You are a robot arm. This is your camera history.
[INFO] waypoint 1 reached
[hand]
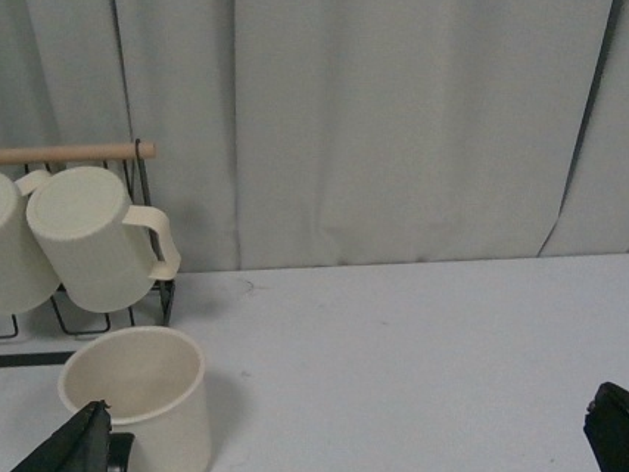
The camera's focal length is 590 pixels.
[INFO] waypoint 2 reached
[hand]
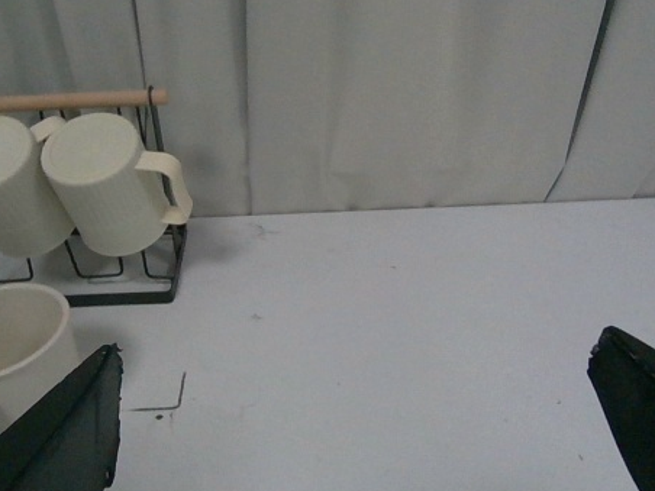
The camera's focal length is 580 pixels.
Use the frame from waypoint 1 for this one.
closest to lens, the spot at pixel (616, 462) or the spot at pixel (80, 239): the spot at pixel (616, 462)
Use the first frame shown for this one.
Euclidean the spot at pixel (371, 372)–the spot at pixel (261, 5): 32 centimetres
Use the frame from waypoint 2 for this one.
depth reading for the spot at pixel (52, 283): 53 centimetres
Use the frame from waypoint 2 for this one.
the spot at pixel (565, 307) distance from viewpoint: 52 centimetres
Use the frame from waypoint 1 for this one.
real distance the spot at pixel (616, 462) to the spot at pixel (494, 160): 52 centimetres
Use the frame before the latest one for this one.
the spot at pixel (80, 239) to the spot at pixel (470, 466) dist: 32 centimetres
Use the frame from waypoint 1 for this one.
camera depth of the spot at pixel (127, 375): 42 centimetres
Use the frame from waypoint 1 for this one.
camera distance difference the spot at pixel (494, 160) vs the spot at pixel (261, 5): 10 centimetres
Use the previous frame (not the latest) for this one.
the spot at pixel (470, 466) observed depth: 41 centimetres
